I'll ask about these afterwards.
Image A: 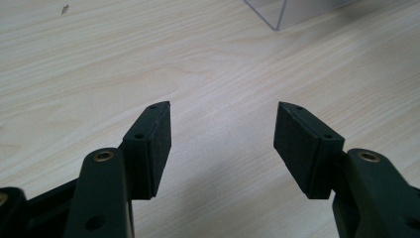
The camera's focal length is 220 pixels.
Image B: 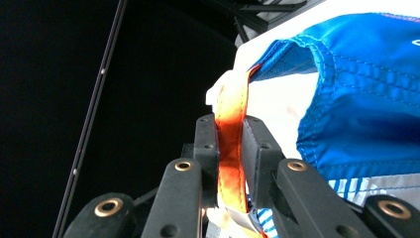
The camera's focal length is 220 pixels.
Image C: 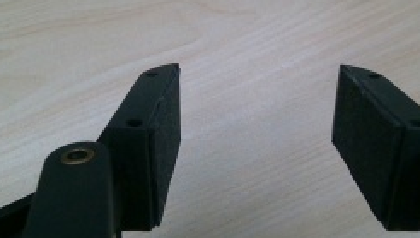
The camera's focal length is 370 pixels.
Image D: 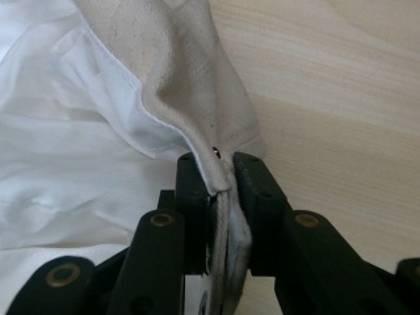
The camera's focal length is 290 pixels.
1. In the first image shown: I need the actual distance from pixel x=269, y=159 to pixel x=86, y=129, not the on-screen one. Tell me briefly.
Best guess: 127 millimetres.
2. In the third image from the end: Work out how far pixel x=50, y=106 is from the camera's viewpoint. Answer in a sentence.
I'd estimate 1056 millimetres.
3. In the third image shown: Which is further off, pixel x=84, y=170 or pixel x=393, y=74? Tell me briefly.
Looks like pixel x=393, y=74.
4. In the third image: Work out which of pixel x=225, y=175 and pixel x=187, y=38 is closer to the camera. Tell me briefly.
Pixel x=225, y=175, by the look of it.
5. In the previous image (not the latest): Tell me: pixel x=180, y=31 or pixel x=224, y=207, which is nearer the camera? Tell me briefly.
Pixel x=224, y=207, by the look of it.
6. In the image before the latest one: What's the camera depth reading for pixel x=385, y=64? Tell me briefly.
171 millimetres or so.
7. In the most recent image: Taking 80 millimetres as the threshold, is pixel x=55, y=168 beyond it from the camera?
Yes
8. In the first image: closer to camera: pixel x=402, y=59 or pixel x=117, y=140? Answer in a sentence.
The nearer one is pixel x=117, y=140.
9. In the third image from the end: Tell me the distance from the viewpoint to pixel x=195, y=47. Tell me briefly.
1500 millimetres or so.
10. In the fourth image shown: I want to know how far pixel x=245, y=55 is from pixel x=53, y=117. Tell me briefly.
Roughly 114 millimetres in a straight line.
